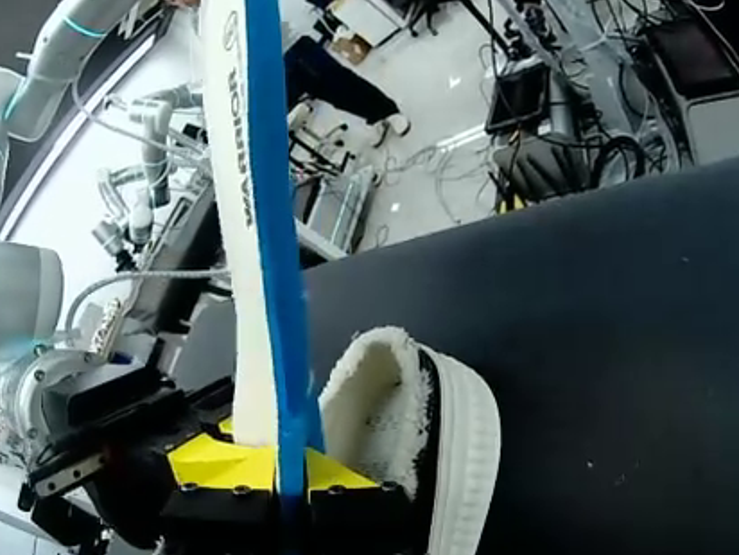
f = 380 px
Question: Let me know whether the spot at pixel (530, 108) is farther from the camera than 200 centimetres. (Y/N)
Answer: N

Question: How far is the spot at pixel (110, 178) from where the picture was taken (centimetres)? Digits only.
Answer: 148.8

Question: Between the spot at pixel (343, 331) and the spot at pixel (273, 97), which is further from where the shot was taken?
Answer: spot at pixel (343, 331)

